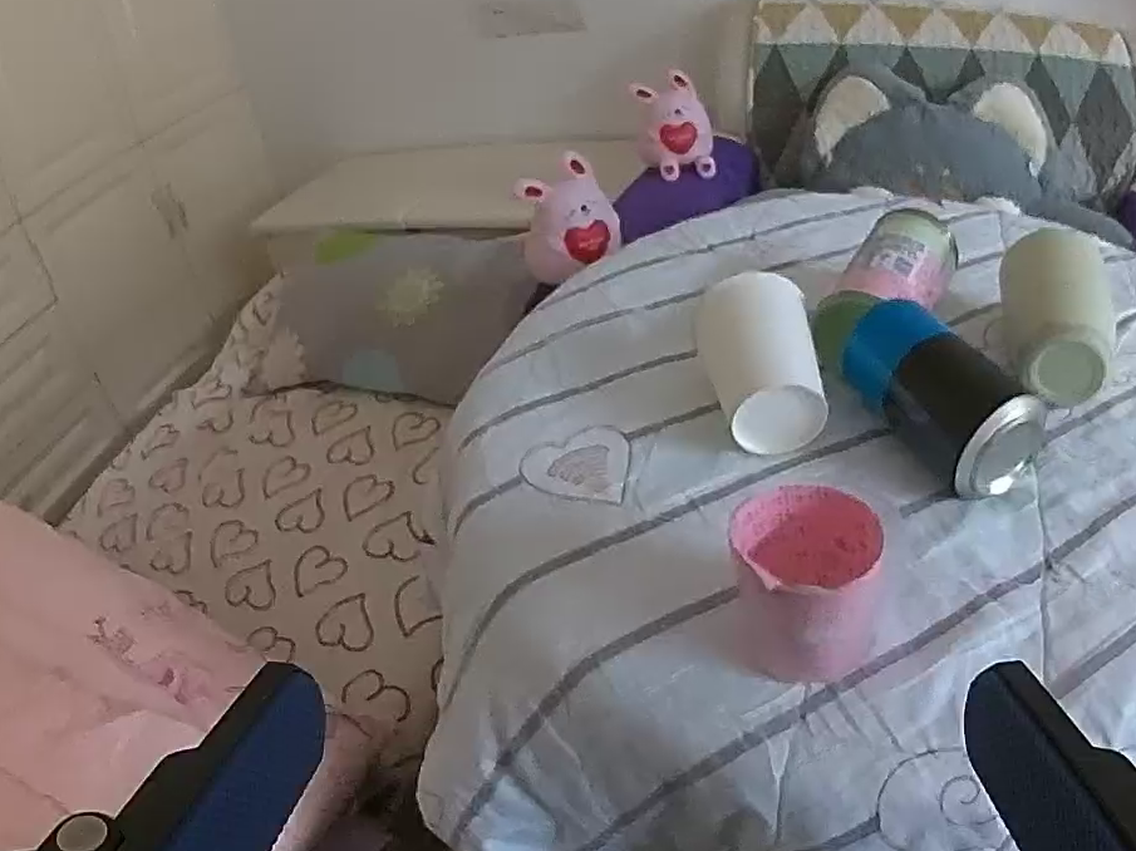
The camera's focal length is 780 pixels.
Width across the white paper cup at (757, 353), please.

About 2.4 inches.

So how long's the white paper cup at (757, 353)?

Around 4.2 inches, longest side.

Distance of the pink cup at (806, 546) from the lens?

Roughly 12.4 inches.

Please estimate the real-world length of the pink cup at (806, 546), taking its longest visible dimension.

About 3.3 inches.

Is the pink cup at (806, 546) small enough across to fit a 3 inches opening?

Yep

